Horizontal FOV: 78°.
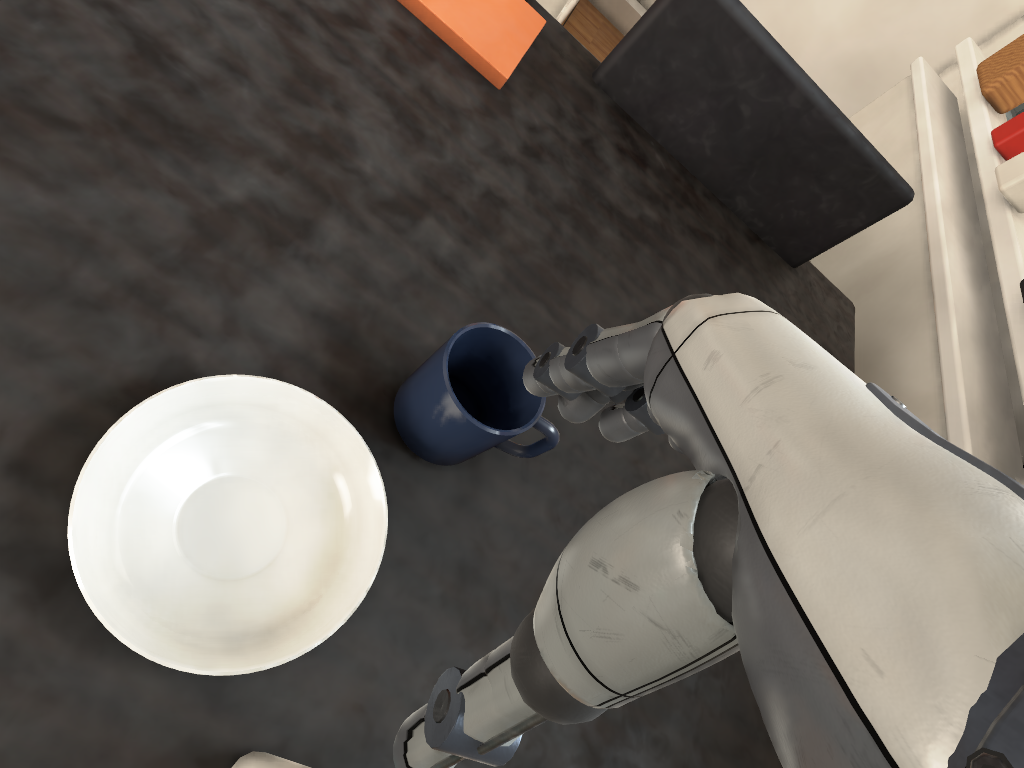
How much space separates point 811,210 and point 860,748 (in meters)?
0.987

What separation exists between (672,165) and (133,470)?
2.592ft

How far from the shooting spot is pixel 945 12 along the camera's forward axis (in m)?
2.250

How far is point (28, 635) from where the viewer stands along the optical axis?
1.145 feet

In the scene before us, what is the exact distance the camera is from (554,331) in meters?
0.660

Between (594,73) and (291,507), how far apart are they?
28.56 inches

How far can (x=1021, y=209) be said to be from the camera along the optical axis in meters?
1.515

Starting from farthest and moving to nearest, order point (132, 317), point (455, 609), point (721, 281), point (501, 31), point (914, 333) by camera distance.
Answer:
1. point (914, 333)
2. point (721, 281)
3. point (501, 31)
4. point (455, 609)
5. point (132, 317)

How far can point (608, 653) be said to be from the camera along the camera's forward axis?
103 millimetres

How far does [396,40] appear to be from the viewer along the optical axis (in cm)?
68.8

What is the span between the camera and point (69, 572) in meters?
0.369

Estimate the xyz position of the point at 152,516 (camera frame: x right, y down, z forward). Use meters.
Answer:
(-0.221, 0.081, 0.391)

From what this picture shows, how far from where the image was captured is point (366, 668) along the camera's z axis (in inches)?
17.28

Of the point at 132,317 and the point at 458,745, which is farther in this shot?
the point at 132,317

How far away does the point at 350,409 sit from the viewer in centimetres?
50.2

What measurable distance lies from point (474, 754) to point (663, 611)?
0.070 m

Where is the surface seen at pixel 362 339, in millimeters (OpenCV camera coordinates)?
(-125, -37, 531)

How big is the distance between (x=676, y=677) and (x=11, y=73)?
0.584 metres

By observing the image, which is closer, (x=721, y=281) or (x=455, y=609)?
(x=455, y=609)

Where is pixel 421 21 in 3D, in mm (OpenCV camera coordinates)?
(-103, -411, 721)

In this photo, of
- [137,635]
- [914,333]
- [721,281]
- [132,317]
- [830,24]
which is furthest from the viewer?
[830,24]

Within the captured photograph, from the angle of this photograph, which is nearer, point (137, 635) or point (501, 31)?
point (137, 635)

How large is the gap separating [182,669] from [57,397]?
0.188 m
